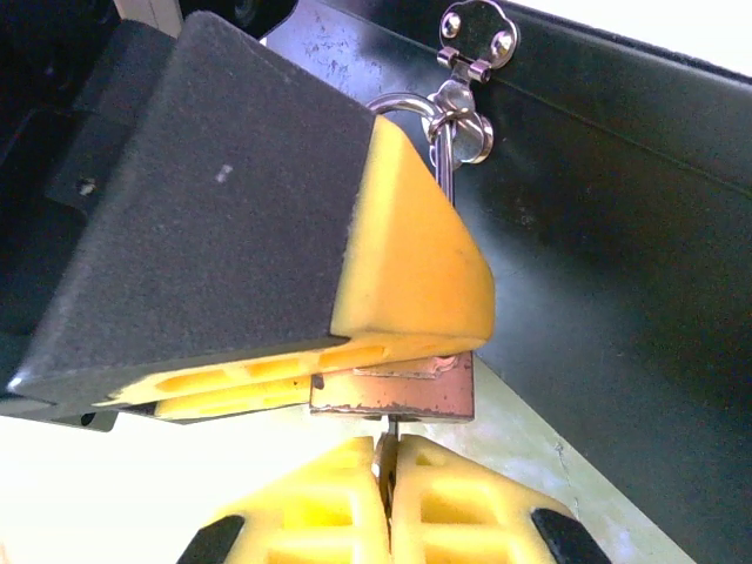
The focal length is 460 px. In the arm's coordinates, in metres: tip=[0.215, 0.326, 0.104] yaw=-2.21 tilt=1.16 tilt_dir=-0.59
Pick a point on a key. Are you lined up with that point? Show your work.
Key: pixel (384, 438)
Going straight down, the gripper lands at: (387, 462)
Offset right in the picture ≈ 0.001 m
Offset up in the picture ≈ 0.001 m
Picture right, in the arm's axes = (cos(yaw), sin(yaw)) = (cos(-2.21), sin(-2.21)) = (-0.597, -0.803)
Picture up, in the arm's axes = (-sin(yaw), cos(yaw)) = (0.803, -0.597)
Move = offset right * picture right + offset up * picture up = 0.001 * (-0.597, -0.803) + 0.001 * (0.803, -0.597) = (0.000, -0.001) m
New position = tip + move = (0.215, 0.326) + (0.000, -0.001) = (0.215, 0.325) m
Length of the move = sqrt(0.000^2 + (-0.001)^2) = 0.001 m
Lined up (within 0.02 m)? 0.001 < 0.02, so yes
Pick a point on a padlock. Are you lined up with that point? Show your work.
Padlock: pixel (394, 396)
Going straight down, the gripper lands at: (387, 462)
Offset right in the picture ≈ 0.004 m
Offset up in the picture ≈ 0.003 m
Picture right, in the arm's axes = (cos(yaw), sin(yaw)) = (cos(-2.21), sin(-2.21)) = (-0.597, -0.803)
Picture up, in the arm's axes = (-sin(yaw), cos(yaw)) = (0.803, -0.597)
Move = offset right * picture right + offset up * picture up = 0.004 * (-0.597, -0.803) + 0.003 * (0.803, -0.597) = (0.000, -0.005) m
New position = tip + move = (0.215, 0.326) + (0.000, -0.005) = (0.215, 0.321) m
Length of the move = sqrt(0.000^2 + (-0.005)^2) = 0.005 m
Lined up (within 0.02 m)? 0.005 < 0.02, so yes
